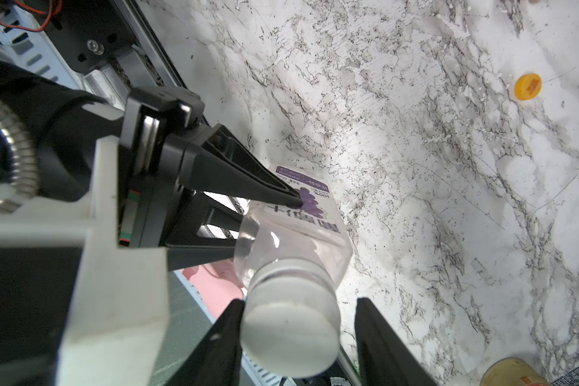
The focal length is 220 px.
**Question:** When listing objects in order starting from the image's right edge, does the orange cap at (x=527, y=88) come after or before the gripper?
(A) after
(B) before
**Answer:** B

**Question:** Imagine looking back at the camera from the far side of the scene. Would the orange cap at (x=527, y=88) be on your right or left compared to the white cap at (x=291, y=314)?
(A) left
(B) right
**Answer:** A

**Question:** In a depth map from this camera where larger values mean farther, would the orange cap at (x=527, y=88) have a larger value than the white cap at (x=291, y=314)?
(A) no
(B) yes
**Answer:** B

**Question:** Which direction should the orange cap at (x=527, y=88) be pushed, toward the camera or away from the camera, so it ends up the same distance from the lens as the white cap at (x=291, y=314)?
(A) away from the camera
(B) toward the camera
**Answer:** B

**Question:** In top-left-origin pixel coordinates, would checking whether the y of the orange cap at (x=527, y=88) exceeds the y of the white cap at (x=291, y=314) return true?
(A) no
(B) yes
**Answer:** A

